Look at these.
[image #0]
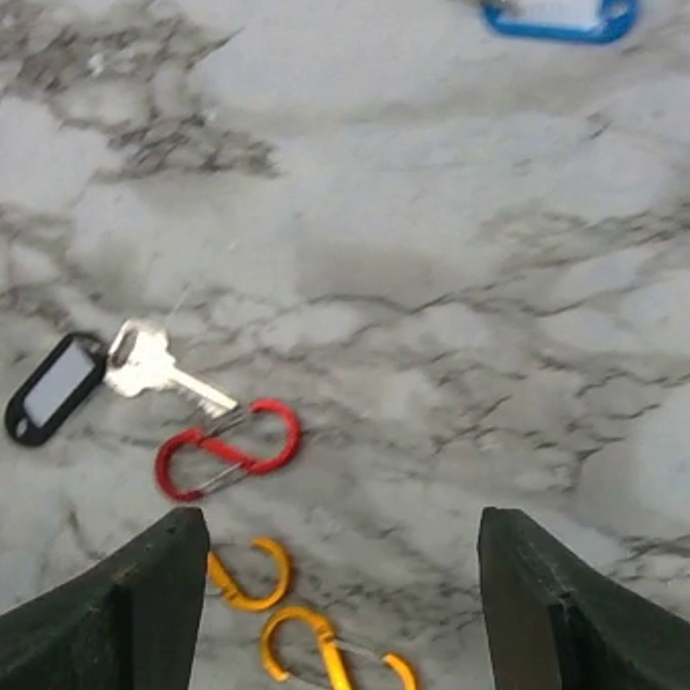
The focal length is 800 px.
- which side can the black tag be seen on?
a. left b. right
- a
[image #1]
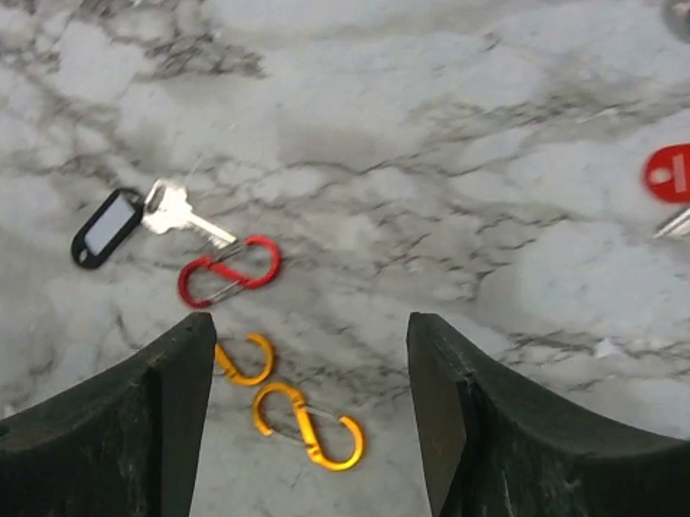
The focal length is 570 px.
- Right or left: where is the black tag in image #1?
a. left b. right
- a
